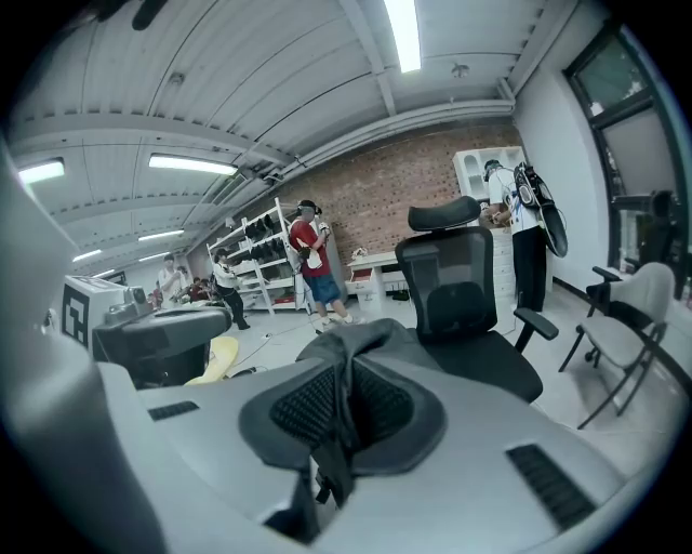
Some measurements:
range to the spot at 488,288	67 cm
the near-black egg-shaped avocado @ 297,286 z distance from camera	Not in frame
the spot at 374,149 camera distance	213 cm
